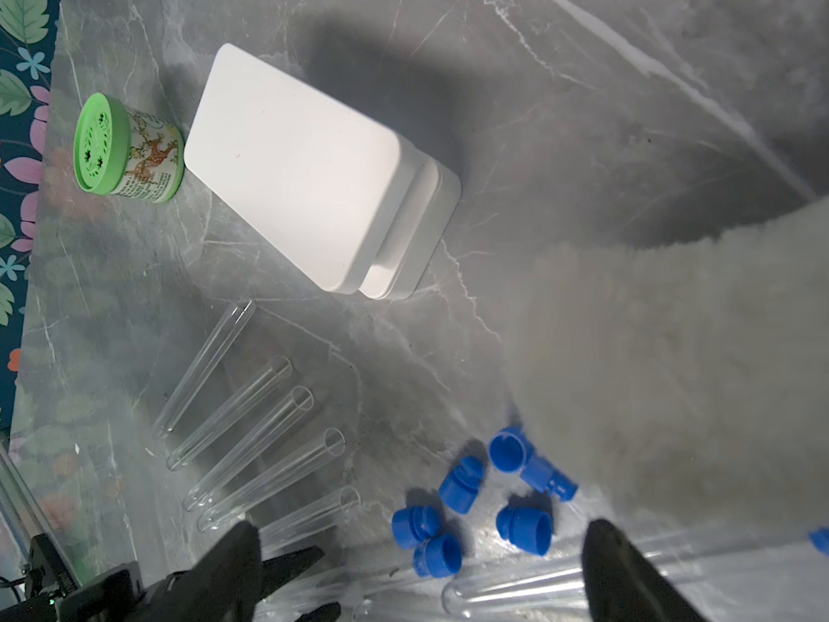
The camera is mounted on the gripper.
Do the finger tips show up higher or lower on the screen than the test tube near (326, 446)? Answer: Lower
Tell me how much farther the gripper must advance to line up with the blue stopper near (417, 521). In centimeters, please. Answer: 7.0
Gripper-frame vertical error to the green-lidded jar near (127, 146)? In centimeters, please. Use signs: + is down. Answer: -5.0
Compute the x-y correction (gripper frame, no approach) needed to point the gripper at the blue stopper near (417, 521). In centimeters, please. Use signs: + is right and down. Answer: (0.3, 8.3)
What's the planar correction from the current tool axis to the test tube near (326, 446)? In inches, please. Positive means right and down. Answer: (-2.0, 3.5)
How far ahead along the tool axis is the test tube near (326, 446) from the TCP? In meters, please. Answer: 0.120
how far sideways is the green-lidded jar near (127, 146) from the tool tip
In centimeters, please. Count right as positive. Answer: -20.4
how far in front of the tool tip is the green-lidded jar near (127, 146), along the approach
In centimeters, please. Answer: 24.9
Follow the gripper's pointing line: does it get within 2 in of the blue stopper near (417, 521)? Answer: No
